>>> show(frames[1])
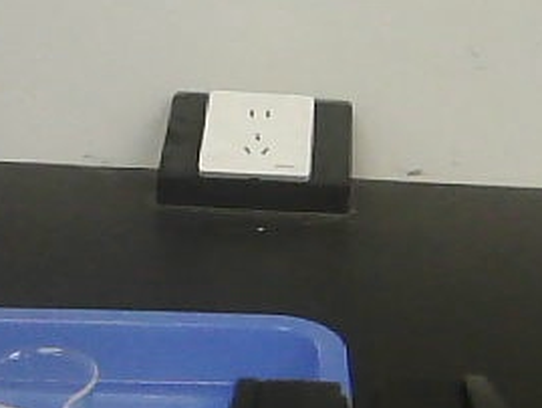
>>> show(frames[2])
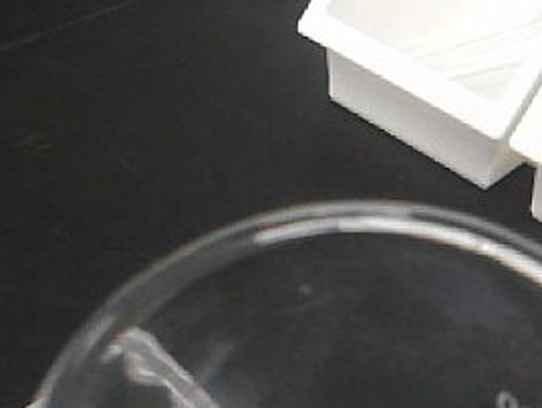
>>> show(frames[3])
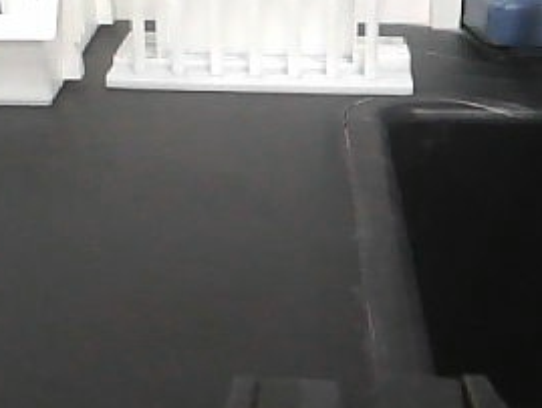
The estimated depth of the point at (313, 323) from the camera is 17.4 inches.
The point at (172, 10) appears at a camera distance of 28.5 inches.
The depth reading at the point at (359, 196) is 21.8 inches.
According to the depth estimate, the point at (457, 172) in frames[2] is 23.4 inches from the camera.
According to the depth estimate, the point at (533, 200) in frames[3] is 27.1 inches from the camera.
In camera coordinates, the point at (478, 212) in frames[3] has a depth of 27.2 inches.
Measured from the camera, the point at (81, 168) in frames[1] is 33.1 inches away.
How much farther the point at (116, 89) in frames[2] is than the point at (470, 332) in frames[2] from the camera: 22.9 inches.
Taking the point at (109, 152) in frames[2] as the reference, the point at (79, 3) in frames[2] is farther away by 6.2 inches.
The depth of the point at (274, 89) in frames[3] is 27.9 inches.
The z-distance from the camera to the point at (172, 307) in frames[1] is 23.5 inches.
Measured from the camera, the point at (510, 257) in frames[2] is 4.1 inches away.
